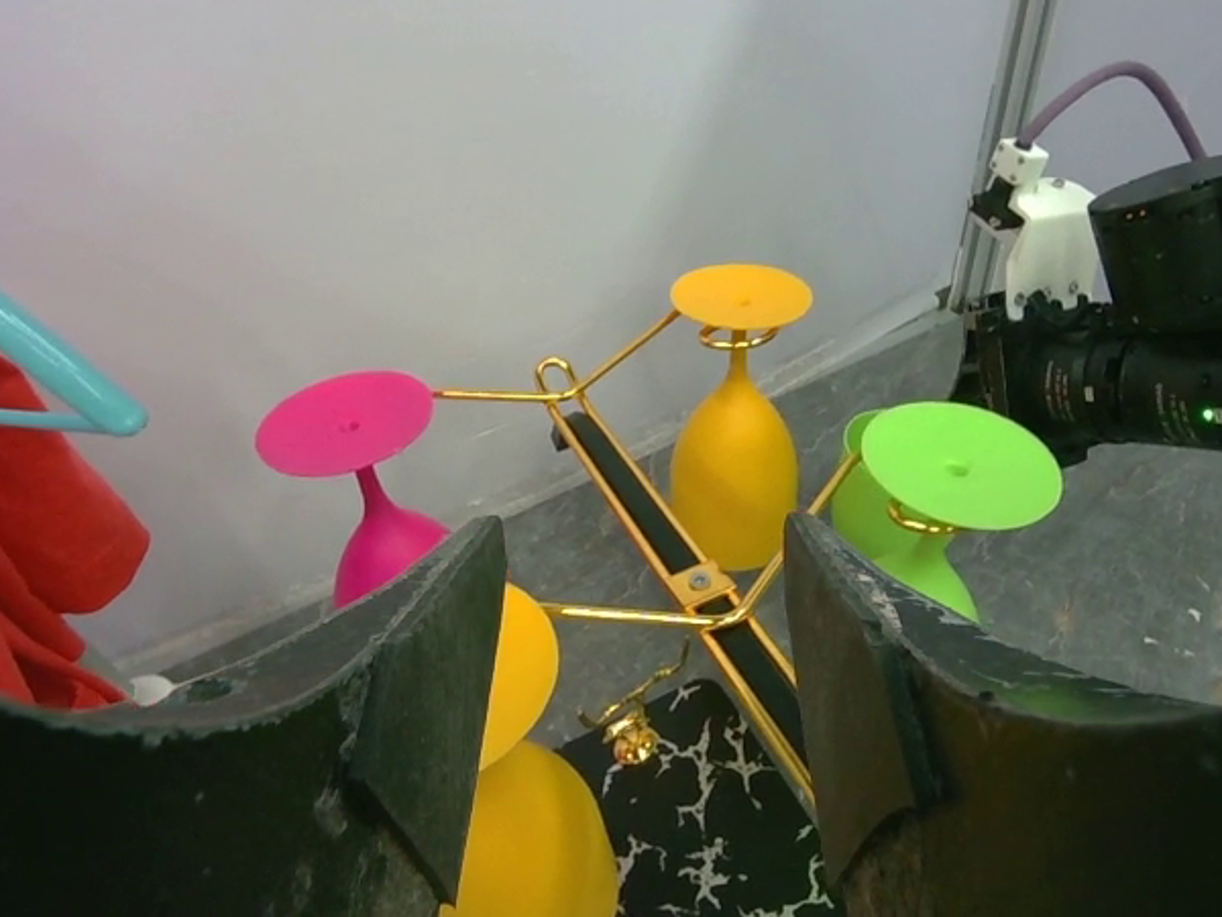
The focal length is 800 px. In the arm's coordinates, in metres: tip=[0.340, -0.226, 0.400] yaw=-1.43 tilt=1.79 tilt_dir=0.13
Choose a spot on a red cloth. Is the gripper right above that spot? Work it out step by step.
Red cloth: pixel (68, 545)
Spot straight below the gripper: below the image
Offset right in the image ~ -0.210 m
Offset up in the image ~ 0.087 m
Image right, in the arm's axes = (cos(yaw), sin(yaw)) = (cos(-1.43), sin(-1.43)) = (0.140, -0.990)
Image up, in the arm's axes = (-sin(yaw), cos(yaw)) = (0.990, 0.140)
Move = offset right * image right + offset up * image up = -0.210 * (0.140, -0.990) + 0.087 * (0.990, 0.140) = (0.057, 0.220) m
New position = tip + move = (0.340, -0.226) + (0.057, 0.220) = (0.397, -0.006) m
Length of the move = sqrt(0.057**2 + 0.220**2) = 0.227 m
Lined up (within 0.02 m)? 0.227 >= 0.02, so no
